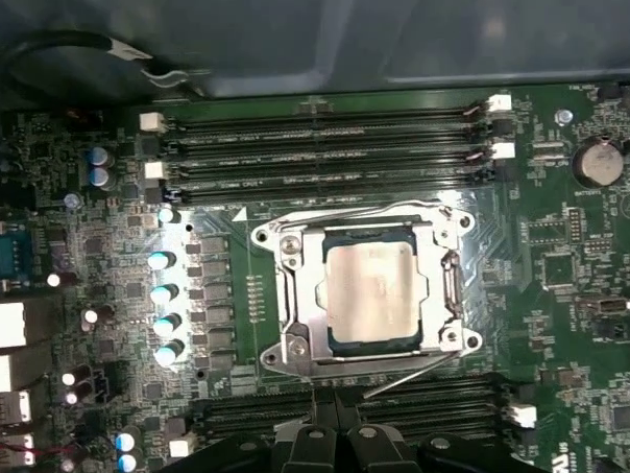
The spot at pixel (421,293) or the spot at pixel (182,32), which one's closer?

the spot at pixel (182,32)

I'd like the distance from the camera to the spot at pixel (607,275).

199 mm

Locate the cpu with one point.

(371,287)

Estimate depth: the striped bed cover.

I don't see a striped bed cover.

